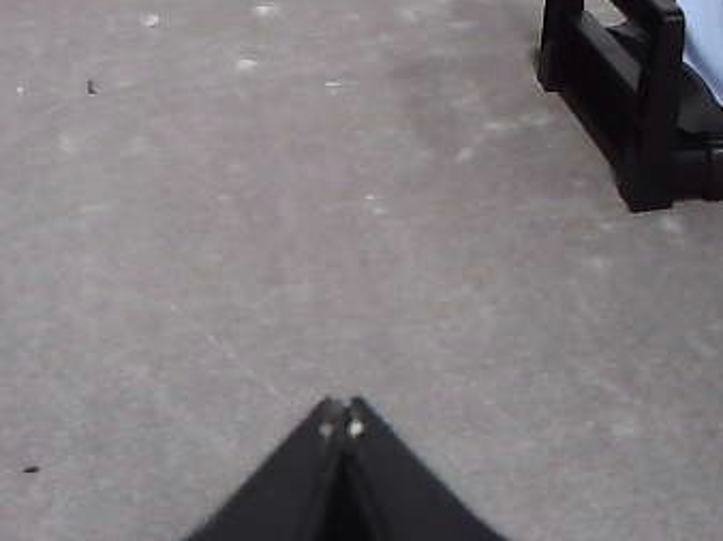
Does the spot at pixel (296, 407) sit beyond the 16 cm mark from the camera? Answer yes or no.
Yes.
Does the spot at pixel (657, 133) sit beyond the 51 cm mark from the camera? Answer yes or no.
No.
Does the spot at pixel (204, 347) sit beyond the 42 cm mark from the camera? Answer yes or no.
No.
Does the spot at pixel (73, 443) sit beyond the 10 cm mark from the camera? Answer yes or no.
Yes.
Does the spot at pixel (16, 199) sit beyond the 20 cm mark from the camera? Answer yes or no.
Yes.
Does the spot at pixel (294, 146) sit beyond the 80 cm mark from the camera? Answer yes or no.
No.
